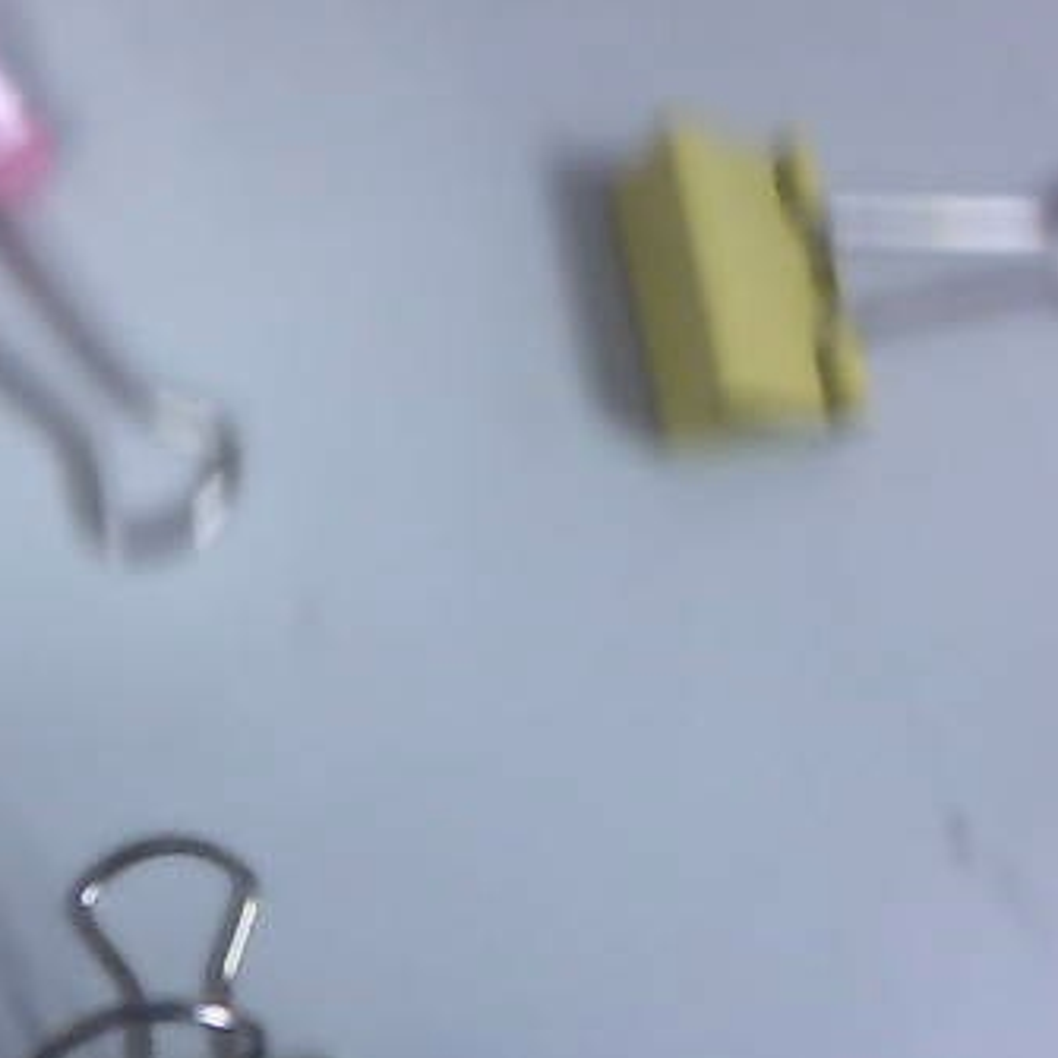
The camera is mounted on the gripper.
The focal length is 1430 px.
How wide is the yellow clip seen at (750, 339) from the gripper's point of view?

1.6 cm.

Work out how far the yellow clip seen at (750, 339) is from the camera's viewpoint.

11.2 cm.

